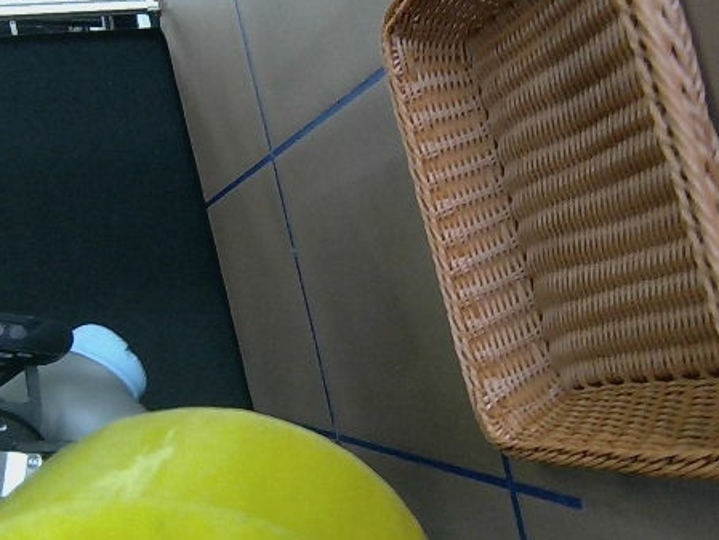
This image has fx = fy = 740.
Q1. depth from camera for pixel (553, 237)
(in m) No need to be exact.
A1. 0.53 meters

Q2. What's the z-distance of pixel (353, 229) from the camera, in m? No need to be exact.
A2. 0.85 meters

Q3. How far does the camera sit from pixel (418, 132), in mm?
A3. 569 millimeters

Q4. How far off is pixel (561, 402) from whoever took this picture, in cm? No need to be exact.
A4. 54 centimeters

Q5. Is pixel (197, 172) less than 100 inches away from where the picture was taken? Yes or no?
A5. yes

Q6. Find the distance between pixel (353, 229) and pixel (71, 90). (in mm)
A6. 752 millimeters

